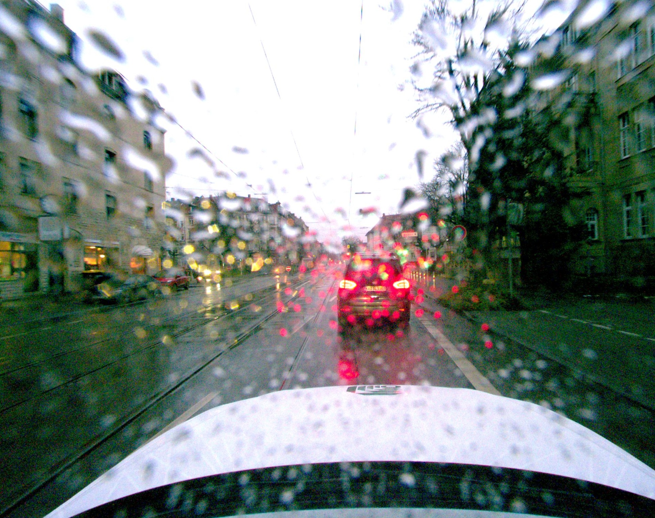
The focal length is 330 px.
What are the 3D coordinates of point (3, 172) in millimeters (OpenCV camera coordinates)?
(-16081, -4277, 19051)

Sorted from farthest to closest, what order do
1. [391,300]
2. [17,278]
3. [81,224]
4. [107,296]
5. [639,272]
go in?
[81,224] > [17,278] > [107,296] > [639,272] > [391,300]

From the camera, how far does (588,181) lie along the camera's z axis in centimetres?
1606

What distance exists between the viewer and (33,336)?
956 centimetres

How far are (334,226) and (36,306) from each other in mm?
31018

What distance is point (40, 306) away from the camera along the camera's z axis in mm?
16953

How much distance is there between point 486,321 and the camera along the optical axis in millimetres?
8228

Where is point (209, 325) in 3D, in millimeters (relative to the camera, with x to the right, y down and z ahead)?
(-2952, 1711, 9065)

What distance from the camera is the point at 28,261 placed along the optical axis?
21668mm

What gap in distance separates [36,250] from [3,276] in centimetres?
223

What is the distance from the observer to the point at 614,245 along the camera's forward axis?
15485 mm

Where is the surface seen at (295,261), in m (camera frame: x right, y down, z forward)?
(-3.75, 0.33, 44.20)

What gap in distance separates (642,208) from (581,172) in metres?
5.25

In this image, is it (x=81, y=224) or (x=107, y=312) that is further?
(x=81, y=224)

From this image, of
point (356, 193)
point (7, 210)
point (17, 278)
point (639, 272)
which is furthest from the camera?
point (356, 193)

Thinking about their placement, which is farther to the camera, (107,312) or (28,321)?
(107,312)

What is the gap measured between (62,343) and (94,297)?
36.7 feet

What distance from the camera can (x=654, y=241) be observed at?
43.1 feet

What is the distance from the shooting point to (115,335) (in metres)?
8.53

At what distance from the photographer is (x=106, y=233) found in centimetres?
2759

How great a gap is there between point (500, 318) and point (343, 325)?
4315mm

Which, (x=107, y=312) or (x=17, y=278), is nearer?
(x=107, y=312)

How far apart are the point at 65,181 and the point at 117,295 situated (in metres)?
11.1
